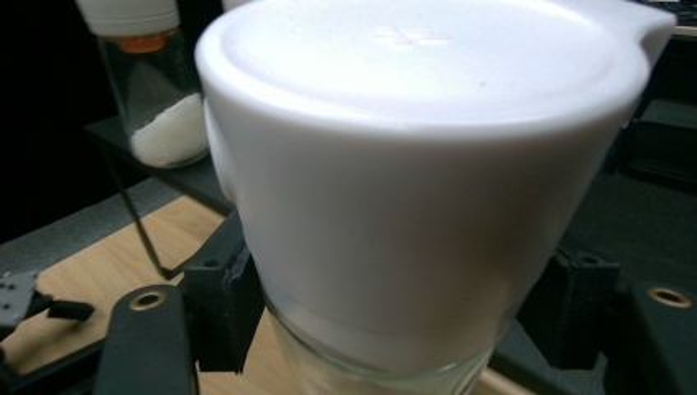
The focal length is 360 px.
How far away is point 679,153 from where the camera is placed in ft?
3.611

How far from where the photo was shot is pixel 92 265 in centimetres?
48.7

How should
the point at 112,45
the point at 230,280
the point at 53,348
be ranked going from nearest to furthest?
the point at 230,280
the point at 112,45
the point at 53,348

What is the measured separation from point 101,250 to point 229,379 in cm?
30.5

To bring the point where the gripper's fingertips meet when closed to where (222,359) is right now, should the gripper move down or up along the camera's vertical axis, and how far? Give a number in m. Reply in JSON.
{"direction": "down", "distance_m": 0.026}

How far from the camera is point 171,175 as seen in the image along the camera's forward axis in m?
0.282

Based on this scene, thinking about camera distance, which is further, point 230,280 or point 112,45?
point 112,45

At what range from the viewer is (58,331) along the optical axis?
1.337 feet

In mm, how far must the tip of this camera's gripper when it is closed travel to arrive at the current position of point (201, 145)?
229

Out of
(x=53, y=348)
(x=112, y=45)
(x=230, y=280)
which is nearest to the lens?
(x=230, y=280)

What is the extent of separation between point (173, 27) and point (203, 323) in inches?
10.51

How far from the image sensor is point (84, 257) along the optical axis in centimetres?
50.0

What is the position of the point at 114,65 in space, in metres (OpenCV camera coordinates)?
(-0.168, -0.095, 0.255)

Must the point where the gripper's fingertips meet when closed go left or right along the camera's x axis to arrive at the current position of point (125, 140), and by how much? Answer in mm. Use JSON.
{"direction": "left", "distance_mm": 216}

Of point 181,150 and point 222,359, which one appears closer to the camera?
point 222,359

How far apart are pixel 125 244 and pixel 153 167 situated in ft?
0.981

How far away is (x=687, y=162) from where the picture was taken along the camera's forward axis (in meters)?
1.068

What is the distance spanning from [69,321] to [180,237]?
162 mm

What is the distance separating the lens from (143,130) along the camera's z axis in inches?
10.93

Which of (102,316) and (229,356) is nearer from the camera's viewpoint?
(229,356)

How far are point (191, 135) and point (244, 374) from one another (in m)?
0.235

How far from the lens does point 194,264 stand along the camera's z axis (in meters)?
0.070

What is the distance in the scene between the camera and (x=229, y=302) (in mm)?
69

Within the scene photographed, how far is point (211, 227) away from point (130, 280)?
0.128 meters

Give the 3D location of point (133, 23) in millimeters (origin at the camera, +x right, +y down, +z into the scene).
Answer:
(-146, -119, 242)

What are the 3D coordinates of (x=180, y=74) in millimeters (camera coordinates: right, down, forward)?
(-130, -95, 276)

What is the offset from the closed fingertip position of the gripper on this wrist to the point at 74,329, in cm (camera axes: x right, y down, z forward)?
(-32.5, 14.7, 29.8)
